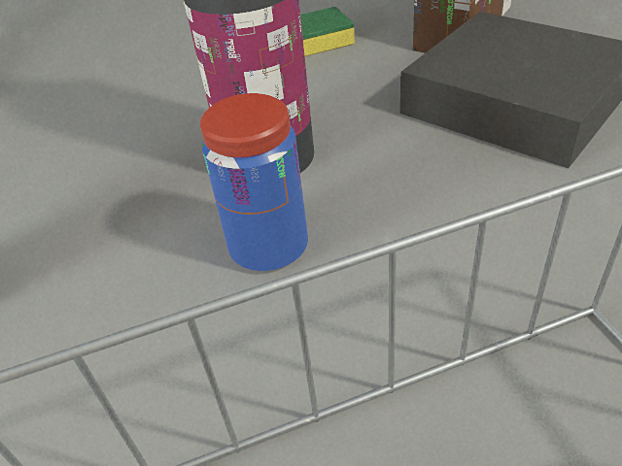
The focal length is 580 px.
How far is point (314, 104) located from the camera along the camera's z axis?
2.011 feet

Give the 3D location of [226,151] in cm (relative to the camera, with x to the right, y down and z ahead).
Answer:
(-5.3, -5.1, 36.4)

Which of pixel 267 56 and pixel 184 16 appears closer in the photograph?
pixel 267 56

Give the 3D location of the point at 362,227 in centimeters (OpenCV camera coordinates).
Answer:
(4.1, -0.4, 46.6)

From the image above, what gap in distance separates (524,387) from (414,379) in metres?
0.07

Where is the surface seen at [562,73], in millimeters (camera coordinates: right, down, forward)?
(227, -144, 523)

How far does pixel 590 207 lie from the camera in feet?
1.51

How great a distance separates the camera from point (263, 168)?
14.59 inches

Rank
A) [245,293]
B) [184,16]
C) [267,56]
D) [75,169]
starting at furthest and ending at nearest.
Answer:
[184,16], [75,169], [267,56], [245,293]

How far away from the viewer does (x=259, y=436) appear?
335mm

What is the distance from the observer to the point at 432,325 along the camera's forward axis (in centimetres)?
38.9

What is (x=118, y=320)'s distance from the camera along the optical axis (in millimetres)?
417

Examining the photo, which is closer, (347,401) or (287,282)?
(287,282)

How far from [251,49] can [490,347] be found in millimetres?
271

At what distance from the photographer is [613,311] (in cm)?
38.5

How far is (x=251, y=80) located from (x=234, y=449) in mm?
270

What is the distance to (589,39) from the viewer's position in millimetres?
566

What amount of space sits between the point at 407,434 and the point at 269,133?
198mm

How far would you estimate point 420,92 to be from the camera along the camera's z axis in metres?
0.55

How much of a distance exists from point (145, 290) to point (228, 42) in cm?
19.6

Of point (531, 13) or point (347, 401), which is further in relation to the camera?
point (531, 13)

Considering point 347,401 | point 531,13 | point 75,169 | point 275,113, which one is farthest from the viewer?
point 531,13

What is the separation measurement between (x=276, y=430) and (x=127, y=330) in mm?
131
